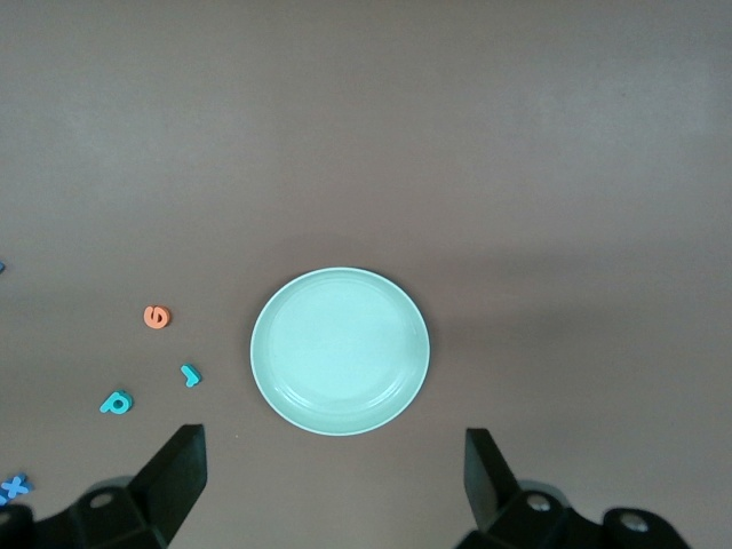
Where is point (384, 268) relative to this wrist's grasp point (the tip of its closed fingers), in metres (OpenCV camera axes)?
(0.029, -0.069, 0.333)

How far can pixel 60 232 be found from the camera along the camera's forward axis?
47.0cm

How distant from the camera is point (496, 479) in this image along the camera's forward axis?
0.12m

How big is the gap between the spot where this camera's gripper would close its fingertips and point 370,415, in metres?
0.37

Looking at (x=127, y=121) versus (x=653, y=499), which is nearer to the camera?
(x=127, y=121)

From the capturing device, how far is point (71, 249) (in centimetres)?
47.4

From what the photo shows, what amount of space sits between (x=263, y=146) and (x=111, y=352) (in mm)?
291

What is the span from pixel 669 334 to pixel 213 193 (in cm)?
55.7

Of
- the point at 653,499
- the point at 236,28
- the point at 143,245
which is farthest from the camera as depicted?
the point at 653,499

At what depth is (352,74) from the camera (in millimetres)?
454

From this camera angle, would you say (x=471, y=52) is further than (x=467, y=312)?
No

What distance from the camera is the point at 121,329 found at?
496 mm

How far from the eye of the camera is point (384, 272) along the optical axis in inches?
19.63

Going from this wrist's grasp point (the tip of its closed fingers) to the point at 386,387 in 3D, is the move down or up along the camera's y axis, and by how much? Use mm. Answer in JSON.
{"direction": "down", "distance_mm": 71}

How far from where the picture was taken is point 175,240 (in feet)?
1.57

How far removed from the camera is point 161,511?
4.63 inches

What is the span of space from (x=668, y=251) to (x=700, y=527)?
0.39m

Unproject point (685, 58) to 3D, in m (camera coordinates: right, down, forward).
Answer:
(0.338, -0.232, 0.468)

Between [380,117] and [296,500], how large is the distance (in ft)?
1.54

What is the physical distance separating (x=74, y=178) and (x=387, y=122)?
1.091ft

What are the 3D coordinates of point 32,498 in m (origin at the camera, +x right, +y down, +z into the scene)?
(-0.406, 0.268, 0.531)

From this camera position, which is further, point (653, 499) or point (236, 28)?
point (653, 499)

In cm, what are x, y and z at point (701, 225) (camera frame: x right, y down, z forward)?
(38.5, -5.8, 50.6)

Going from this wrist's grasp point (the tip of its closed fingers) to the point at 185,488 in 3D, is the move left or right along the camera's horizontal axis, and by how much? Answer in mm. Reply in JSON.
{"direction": "left", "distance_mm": 45}

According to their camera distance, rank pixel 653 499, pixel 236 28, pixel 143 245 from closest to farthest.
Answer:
pixel 236 28 → pixel 143 245 → pixel 653 499

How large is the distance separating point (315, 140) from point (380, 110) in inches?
2.95

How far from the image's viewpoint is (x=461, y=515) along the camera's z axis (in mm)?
571
